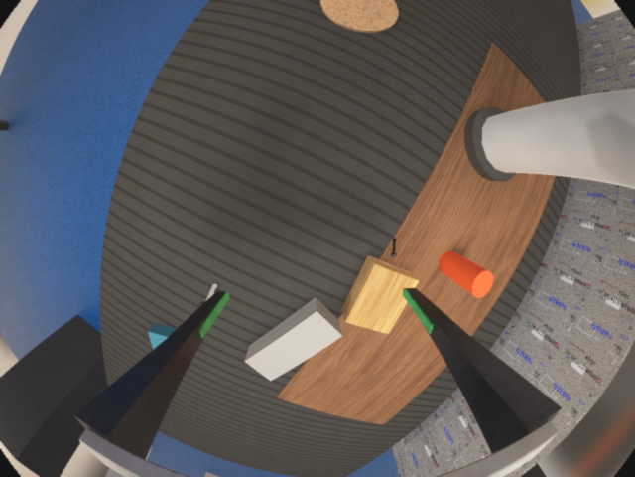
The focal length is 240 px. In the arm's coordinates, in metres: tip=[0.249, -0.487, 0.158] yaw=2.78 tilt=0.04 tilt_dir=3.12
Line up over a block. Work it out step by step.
Block: at (377, 295)
Going straight down, the gripper lands at: (311, 246)
Error right in the picture ≈ 0.064 m
Error up in the picture ≈ -0.044 m
Picture right, in the arm's axes = (cos(yaw), sin(yaw)) = (cos(2.78), sin(2.78)) = (-0.935, 0.354)
Picture up, in the arm's axes = (-sin(yaw), cos(yaw)) = (-0.354, -0.935)
Move = error right · picture right + error up · picture up = 0.064 · (-0.935, 0.354) + (-0.044) · (-0.354, -0.935) = (-0.044, 0.064) m
Goal = tip + move = (0.249, -0.487) + (-0.044, 0.064) = (0.205, -0.423) m
Length of the move = √((-0.044)² + 0.064²) = 0.078 m
Lined up before the move (within 0.02 m)? 0.078 ≥ 0.02, so no
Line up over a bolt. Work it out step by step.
Bolt: at (394, 243)
Going straight down, the gripper lands at: (311, 246)
Error right in the picture ≈ 0.086 m
Error up in the picture ≈ 0.002 m
Picture right, in the arm's axes = (cos(yaw), sin(yaw)) = (cos(2.78), sin(2.78)) = (-0.935, 0.354)
Picture up, in the arm's axes = (-sin(yaw), cos(yaw)) = (-0.354, -0.935)
Move = error right · picture right + error up · picture up = 0.086 · (-0.935, 0.354) + 0.002 · (-0.354, -0.935) = (-0.081, 0.029) m
Goal = tip + move = (0.249, -0.487) + (-0.081, 0.029) = (0.168, -0.458) m
Length of the move = √((-0.081)² + 0.029²) = 0.086 m
Lined up before the move (within 0.02 m)? 0.086 ≥ 0.02, so no
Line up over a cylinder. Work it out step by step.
Cylinder: at (466, 273)
Going straight down, the gripper lands at: (311, 246)
Error right in the picture ≈ 0.149 m
Error up in the picture ≈ -0.017 m
Picture right, in the arm's axes = (cos(yaw), sin(yaw)) = (cos(2.78), sin(2.78)) = (-0.935, 0.354)
Picture up, in the arm's axes = (-sin(yaw), cos(yaw)) = (-0.354, -0.935)
Move = error right · picture right + error up · picture up = 0.149 · (-0.935, 0.354) + (-0.017) · (-0.354, -0.935) = (-0.133, 0.069) m
Goal = tip + move = (0.249, -0.487) + (-0.133, 0.069) = (0.116, -0.418) m
Length of the move = √((-0.133)² + 0.069²) = 0.150 m
Lined up before the move (within 0.02 m)? 0.150 ≥ 0.02, so no
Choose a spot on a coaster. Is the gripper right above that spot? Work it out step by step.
Coaster: at (361, 14)
Going straight down, the gripper lands at: (311, 246)
Error right in the picture ≈ 0.060 m
Error up in the picture ≈ 0.265 m
Picture right, in the arm's axes = (cos(yaw), sin(yaw)) = (cos(2.78), sin(2.78)) = (-0.935, 0.354)
Picture up, in the arm's axes = (-sin(yaw), cos(yaw)) = (-0.354, -0.935)
Move = error right · picture right + error up · picture up = 0.060 · (-0.935, 0.354) + 0.265 · (-0.354, -0.935) = (-0.150, -0.227) m
Goal = tip + move = (0.249, -0.487) + (-0.150, -0.227) = (0.099, -0.714) m
Length of the move = √((-0.150)² + (-0.227)²) = 0.272 m
Lined up (within 0.02 m)? 0.272 ≥ 0.02, so no
